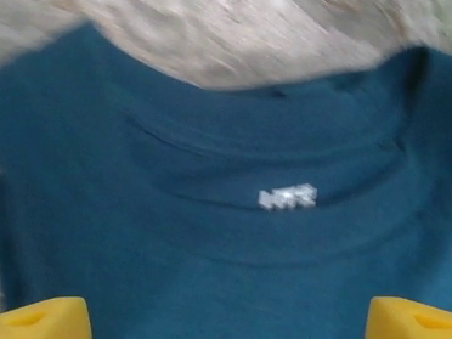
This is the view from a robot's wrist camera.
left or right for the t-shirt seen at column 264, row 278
right
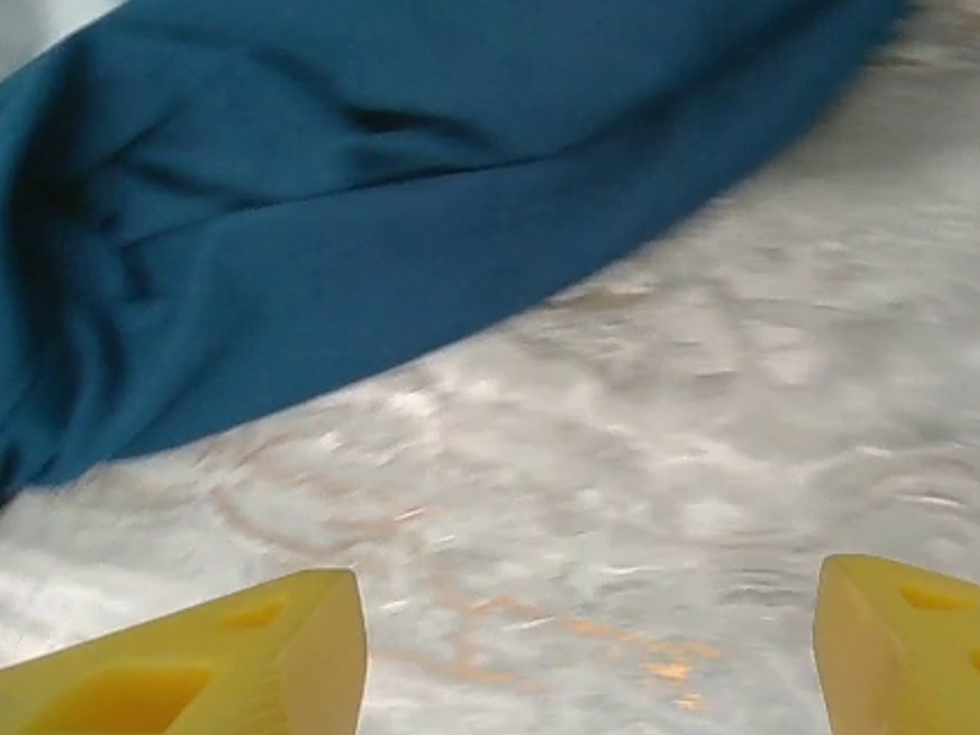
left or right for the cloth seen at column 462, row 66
left
